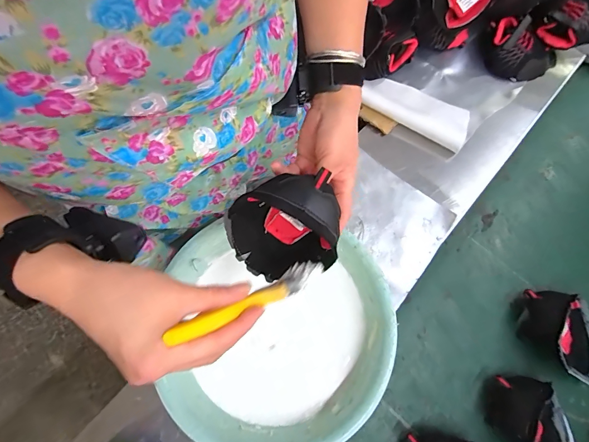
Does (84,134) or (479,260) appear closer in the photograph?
(84,134)

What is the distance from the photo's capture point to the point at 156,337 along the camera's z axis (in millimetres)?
228

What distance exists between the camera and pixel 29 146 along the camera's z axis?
0.631ft

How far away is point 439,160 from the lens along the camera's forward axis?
650 millimetres

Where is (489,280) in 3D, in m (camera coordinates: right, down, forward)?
(0.334, 0.102, 0.591)

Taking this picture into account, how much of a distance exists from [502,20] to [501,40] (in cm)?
4.6

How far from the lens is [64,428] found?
112.2 centimetres

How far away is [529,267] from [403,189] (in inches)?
9.82

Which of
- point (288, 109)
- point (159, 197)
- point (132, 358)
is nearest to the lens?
point (132, 358)

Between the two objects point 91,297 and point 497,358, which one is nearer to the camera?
point 91,297

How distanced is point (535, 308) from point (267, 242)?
1.441 feet

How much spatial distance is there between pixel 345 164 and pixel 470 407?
17.56 inches

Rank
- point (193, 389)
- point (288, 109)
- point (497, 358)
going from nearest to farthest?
point (288, 109) → point (193, 389) → point (497, 358)

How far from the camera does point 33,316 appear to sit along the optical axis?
1249mm

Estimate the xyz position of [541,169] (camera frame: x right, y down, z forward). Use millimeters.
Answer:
(470, -98, 655)

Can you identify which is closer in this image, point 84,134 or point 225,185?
point 84,134

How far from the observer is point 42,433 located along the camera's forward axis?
3.620 feet

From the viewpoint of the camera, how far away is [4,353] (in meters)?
1.218

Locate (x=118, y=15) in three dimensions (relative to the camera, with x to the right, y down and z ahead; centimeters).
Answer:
(-7.4, -8.7, 14.5)

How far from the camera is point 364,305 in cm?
49.2

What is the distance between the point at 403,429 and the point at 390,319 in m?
0.214

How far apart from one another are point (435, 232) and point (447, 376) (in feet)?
0.764

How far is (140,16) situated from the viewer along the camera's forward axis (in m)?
0.149
